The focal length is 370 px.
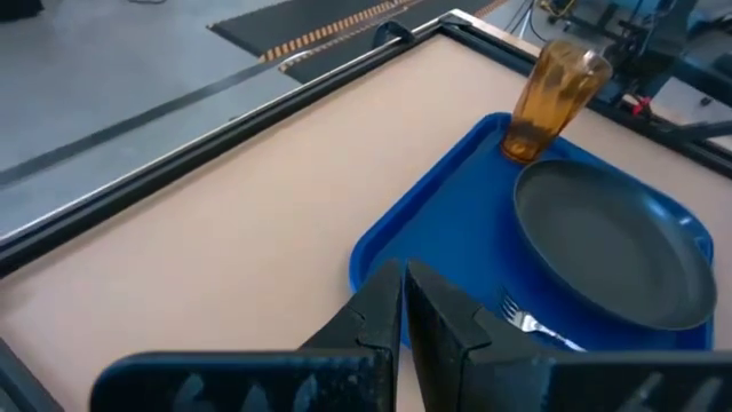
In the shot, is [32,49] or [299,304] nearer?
[299,304]

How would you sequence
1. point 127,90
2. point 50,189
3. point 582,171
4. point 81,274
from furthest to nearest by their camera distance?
point 127,90, point 50,189, point 582,171, point 81,274

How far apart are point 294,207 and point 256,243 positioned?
63 millimetres

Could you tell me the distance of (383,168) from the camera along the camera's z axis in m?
0.50

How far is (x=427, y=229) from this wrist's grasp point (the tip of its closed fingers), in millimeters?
343

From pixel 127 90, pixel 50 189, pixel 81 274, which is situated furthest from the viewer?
pixel 127 90

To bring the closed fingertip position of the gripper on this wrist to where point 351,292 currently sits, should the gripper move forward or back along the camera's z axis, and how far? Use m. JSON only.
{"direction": "forward", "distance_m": 0.266}

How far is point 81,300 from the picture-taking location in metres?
0.32

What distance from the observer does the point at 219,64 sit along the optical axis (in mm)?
2081

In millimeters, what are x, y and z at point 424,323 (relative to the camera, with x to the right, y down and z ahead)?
(12, 24, 79)

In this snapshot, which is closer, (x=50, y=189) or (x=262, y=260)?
(x=262, y=260)

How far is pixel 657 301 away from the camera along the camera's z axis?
0.43 meters

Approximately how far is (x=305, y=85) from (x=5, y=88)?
6.527 ft

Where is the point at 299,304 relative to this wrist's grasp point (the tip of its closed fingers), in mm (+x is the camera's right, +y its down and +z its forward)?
(-78, 73, 247)

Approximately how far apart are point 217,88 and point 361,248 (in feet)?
6.17

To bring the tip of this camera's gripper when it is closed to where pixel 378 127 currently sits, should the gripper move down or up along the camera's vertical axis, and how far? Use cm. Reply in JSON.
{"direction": "up", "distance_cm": 14.2}

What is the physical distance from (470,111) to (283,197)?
0.38 meters

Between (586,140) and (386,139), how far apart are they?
1.246 feet

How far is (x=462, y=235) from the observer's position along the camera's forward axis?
453 mm

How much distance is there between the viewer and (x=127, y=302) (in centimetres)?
32.5

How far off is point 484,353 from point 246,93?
83.29 inches

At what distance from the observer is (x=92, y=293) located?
0.32 m

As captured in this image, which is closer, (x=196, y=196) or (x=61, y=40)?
(x=196, y=196)

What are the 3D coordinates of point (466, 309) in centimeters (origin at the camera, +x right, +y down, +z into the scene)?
(1.9, 1.9, 7.2)

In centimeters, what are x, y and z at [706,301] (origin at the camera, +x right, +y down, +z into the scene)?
(37.7, 10.3, 41.0)

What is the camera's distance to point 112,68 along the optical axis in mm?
1920

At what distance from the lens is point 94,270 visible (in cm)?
33.7
